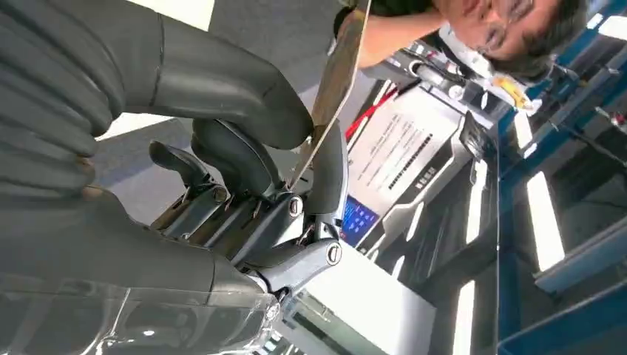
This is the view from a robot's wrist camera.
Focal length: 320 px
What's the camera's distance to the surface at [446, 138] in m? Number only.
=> 5.96
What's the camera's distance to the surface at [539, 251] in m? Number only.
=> 2.43
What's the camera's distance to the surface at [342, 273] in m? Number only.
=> 3.38
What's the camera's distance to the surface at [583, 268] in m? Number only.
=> 2.07
